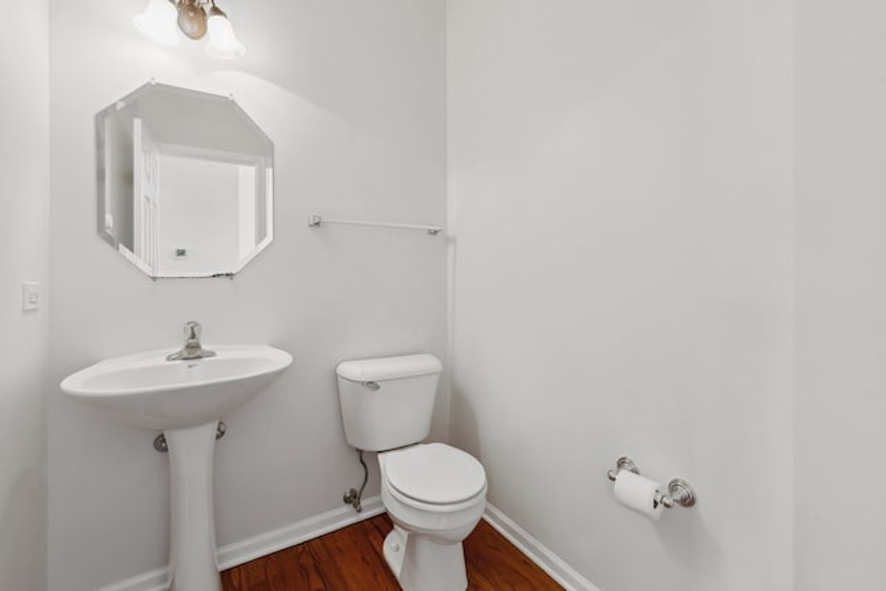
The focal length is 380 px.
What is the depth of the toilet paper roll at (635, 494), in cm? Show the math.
Endpoints: (613, 485), (663, 506)
Actual span: about 14.8 cm
Span in pixels = sqrt((663 - 613)^2 + (506 - 485)^2) = 54 px
Depth = focal length * actual span / span in pixels = 380 * 14.8 / 54 = 104.1 cm
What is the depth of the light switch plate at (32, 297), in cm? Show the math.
Endpoints: (31, 281), (31, 312)
Actual span: about 8.4 cm
Span in pixels = 312 - 281 = 31 px
Depth = focal length * actual span / span in pixels = 380 * 8.4 / 31 = 103.0 cm
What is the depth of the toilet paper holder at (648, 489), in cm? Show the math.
Endpoints: (607, 471), (693, 506)
Actual span: about 24.5 cm
Span in pixels = sqrt((693 - 607)^2 + (506 - 471)^2) = 93 px
Depth = focal length * actual span / span in pixels = 380 * 24.5 / 93 = 100.1 cm
